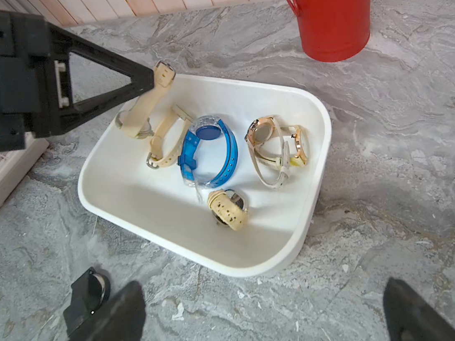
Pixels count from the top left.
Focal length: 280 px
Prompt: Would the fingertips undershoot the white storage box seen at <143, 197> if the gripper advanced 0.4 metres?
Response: no

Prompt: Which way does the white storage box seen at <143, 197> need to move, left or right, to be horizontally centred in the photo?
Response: right

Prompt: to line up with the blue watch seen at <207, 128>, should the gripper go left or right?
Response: left

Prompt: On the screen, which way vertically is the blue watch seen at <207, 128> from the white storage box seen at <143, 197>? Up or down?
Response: up

